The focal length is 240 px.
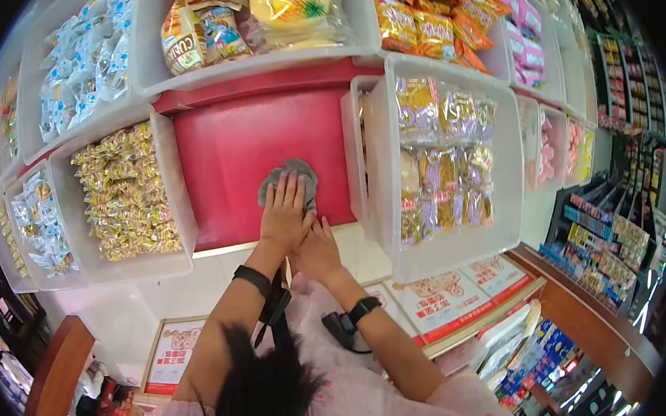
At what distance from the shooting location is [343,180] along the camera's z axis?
516 mm

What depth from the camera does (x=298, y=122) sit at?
18.18 inches

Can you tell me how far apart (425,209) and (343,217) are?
224 millimetres

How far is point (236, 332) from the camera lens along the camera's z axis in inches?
6.40

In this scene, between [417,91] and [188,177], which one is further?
[188,177]

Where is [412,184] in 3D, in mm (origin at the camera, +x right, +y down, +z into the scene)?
(126, -38, 366)

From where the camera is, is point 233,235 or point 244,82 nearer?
point 244,82

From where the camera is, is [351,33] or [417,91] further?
[417,91]

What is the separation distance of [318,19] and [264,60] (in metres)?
0.095

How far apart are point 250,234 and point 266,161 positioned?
0.538 ft

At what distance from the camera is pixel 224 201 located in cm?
47.5

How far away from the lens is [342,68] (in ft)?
1.221

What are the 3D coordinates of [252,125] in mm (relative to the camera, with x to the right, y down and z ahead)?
(-160, -166, 440)

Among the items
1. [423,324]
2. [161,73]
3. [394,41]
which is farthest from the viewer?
[423,324]

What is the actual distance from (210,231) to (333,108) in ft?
1.236

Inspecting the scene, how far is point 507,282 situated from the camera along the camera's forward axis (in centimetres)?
122.3

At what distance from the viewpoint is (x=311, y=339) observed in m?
0.356

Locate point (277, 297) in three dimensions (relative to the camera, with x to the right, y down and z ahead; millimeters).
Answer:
(-88, 142, 357)

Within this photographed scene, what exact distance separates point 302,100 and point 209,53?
0.217m

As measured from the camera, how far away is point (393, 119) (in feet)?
0.872

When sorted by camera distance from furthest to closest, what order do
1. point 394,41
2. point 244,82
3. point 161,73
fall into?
point 244,82 > point 394,41 > point 161,73

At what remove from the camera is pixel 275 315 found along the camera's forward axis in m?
0.349

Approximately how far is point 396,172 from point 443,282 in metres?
1.360
